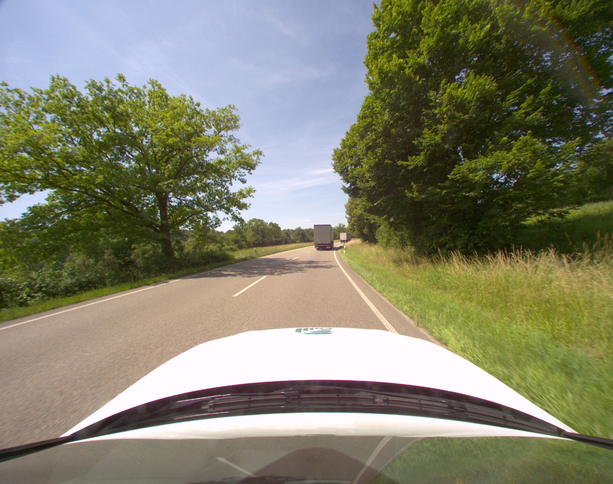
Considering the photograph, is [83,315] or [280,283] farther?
[280,283]

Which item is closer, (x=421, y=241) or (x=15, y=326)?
(x=15, y=326)

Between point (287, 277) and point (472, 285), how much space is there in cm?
648

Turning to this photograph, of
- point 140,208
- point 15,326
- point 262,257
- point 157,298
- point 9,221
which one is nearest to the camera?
point 15,326

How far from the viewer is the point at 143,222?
42.9 feet

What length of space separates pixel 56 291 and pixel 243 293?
639cm

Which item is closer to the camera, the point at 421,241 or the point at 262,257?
the point at 421,241

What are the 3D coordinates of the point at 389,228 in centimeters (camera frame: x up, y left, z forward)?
(112, -731, 2142)

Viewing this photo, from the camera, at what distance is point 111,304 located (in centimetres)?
593

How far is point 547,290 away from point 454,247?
22.9 ft

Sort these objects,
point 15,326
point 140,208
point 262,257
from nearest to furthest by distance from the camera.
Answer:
1. point 15,326
2. point 140,208
3. point 262,257

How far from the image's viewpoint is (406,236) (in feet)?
56.6

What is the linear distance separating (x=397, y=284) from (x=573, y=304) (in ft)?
12.6

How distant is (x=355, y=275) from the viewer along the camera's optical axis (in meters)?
10.0

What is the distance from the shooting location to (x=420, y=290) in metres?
6.49

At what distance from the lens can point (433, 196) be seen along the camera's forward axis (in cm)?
857

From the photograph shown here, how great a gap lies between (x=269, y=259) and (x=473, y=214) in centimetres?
1485

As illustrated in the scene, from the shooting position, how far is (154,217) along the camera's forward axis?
13.0 meters

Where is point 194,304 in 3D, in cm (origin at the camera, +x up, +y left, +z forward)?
(-157, 291, 574)

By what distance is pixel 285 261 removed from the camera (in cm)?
1777

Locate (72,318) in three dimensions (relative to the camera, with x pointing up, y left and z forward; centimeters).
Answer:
(-162, 504, 485)

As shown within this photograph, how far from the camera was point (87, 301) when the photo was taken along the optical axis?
20.9 ft

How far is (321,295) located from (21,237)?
50.0ft
